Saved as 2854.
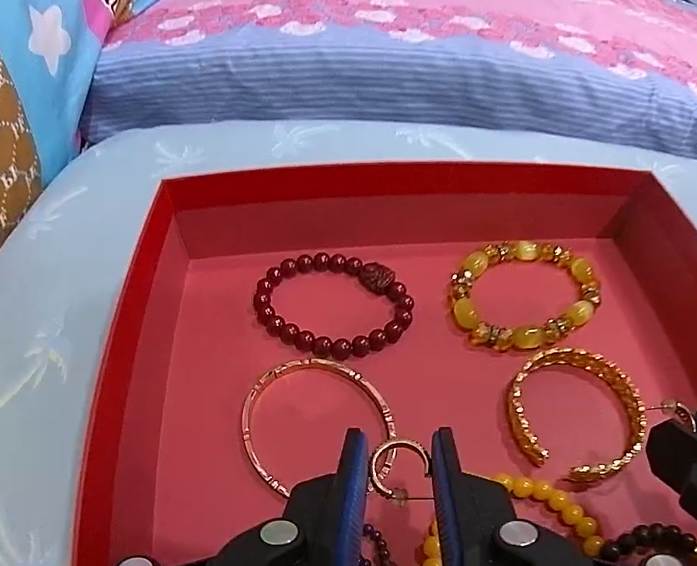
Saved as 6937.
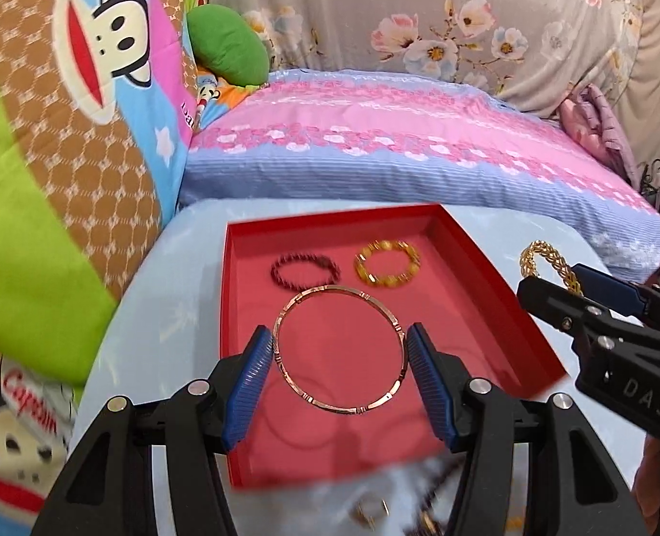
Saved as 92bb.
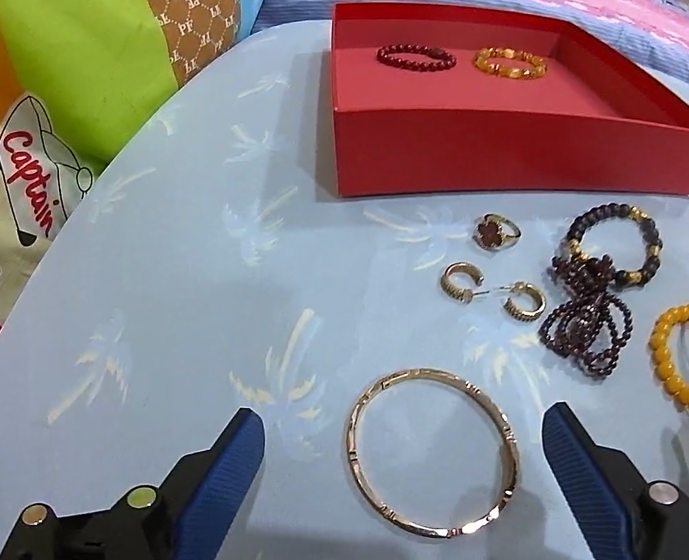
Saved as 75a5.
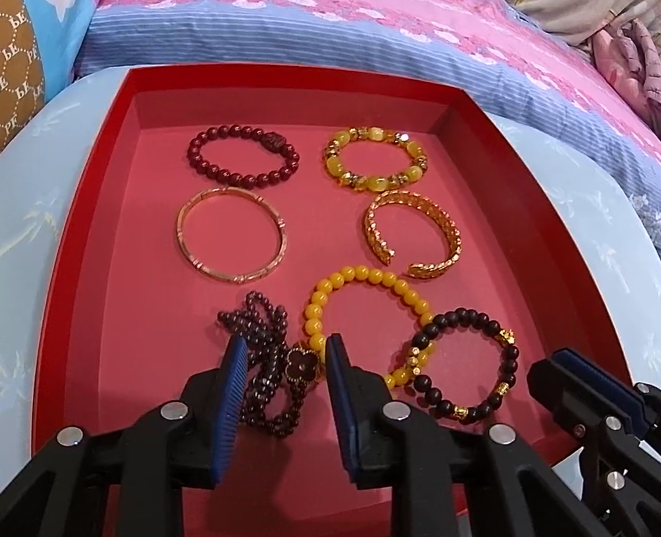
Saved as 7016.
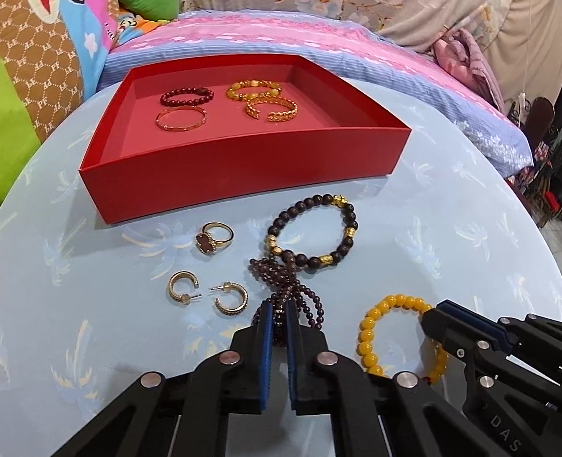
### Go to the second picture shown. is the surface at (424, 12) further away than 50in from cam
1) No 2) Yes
1) No

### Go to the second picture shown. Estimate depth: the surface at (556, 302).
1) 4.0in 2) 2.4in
1) 4.0in

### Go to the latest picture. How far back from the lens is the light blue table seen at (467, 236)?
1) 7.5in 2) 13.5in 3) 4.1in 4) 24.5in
1) 7.5in

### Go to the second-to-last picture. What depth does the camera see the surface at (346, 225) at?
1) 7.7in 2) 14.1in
1) 7.7in

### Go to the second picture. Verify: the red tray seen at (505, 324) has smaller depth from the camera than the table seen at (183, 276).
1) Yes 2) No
1) Yes

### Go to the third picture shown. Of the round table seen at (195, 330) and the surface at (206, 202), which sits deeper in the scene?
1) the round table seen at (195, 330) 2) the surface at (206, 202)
2) the surface at (206, 202)

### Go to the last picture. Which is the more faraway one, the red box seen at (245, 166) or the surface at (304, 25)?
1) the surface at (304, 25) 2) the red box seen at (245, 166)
1) the surface at (304, 25)

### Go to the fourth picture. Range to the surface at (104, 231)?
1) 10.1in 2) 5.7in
2) 5.7in

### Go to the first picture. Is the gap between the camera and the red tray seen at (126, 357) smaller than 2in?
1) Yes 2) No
2) No

